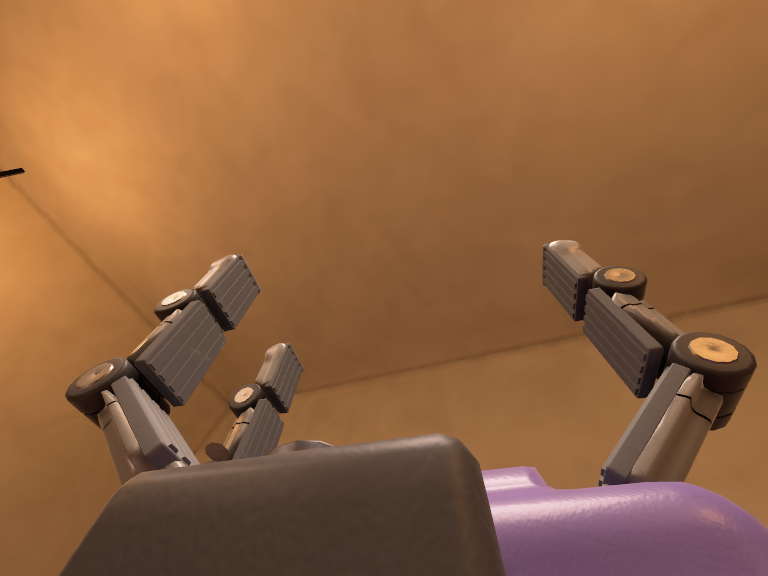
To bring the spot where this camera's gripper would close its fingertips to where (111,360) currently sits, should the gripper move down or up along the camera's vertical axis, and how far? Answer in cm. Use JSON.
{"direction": "down", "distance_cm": 1.9}

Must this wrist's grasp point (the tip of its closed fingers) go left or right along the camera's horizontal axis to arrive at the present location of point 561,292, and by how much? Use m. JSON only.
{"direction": "right", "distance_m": 0.063}

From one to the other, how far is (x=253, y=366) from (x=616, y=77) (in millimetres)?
3839

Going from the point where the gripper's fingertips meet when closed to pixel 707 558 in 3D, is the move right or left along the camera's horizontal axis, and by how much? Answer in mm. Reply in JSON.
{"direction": "right", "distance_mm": 22}

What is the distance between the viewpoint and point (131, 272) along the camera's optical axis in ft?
10.732

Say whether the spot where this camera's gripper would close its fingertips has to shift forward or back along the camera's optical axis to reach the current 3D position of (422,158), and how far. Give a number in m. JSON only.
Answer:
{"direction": "forward", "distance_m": 1.911}

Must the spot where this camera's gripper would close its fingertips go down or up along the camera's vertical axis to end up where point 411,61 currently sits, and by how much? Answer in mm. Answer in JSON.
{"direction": "up", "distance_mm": 1272}

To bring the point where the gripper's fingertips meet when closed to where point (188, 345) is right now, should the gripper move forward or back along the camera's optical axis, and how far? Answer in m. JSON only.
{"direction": "back", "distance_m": 0.050}

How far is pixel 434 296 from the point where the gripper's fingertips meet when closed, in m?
2.466

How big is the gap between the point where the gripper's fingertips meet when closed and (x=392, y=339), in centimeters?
281.7

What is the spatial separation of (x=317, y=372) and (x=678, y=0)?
3579 mm

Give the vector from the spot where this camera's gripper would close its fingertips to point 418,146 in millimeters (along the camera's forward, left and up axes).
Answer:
(1879, -209, 893)

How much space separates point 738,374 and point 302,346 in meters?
3.362

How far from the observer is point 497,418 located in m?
2.219

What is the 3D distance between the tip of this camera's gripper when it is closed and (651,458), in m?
0.106

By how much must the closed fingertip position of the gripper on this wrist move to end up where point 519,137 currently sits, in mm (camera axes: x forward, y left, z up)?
(1728, -782, 879)

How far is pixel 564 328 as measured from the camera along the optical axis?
8.097ft

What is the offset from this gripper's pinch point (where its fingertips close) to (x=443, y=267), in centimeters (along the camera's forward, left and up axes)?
(228.0, -44.0, 15.6)

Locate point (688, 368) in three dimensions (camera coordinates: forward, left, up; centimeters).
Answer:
(7.7, -7.3, -1.9)

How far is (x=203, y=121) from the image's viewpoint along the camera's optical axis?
2271 mm
